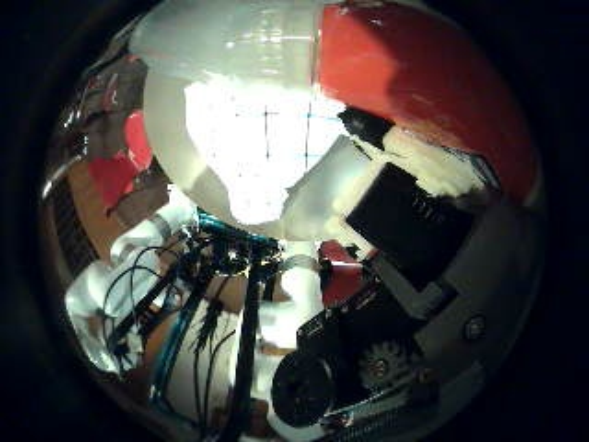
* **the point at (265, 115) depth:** 153 millimeters
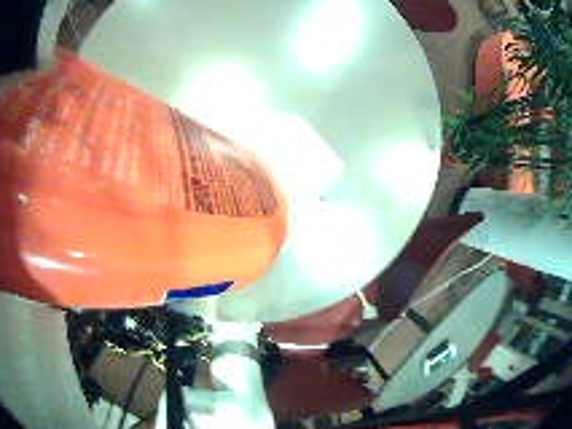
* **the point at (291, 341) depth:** 912 millimeters
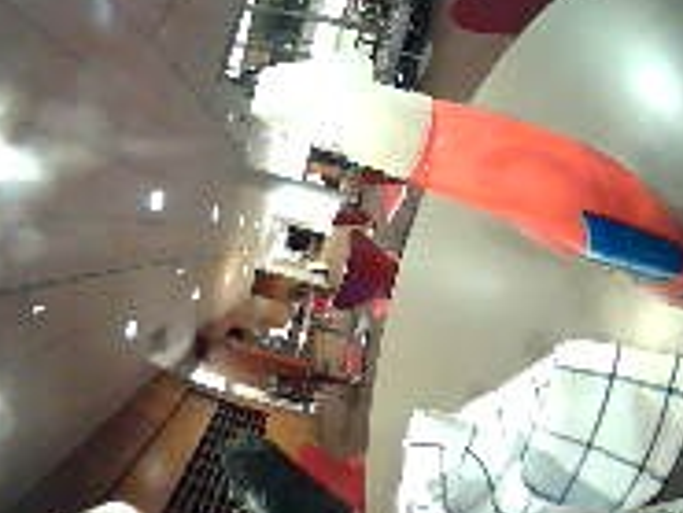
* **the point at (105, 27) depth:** 1405 millimeters
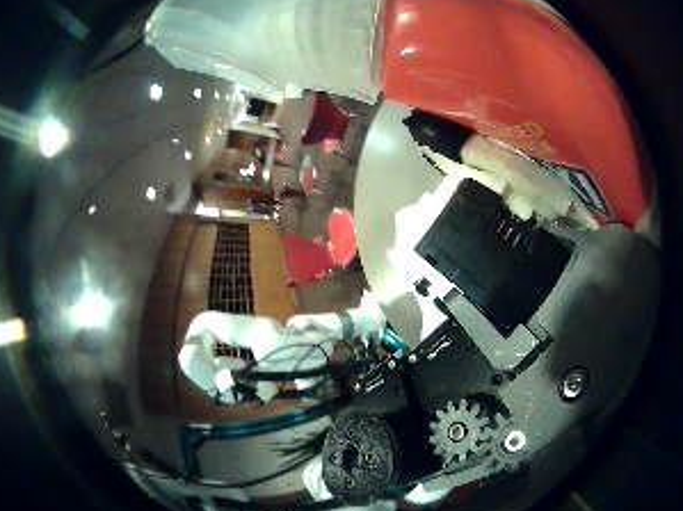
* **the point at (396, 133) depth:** 451 millimeters
